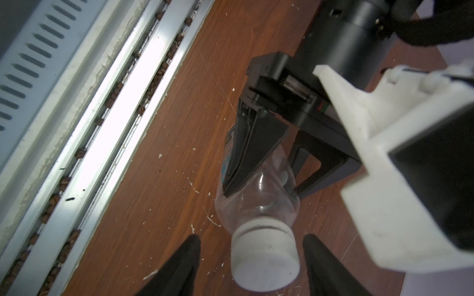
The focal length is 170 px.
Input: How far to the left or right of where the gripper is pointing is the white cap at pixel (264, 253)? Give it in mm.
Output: 10 millimetres right
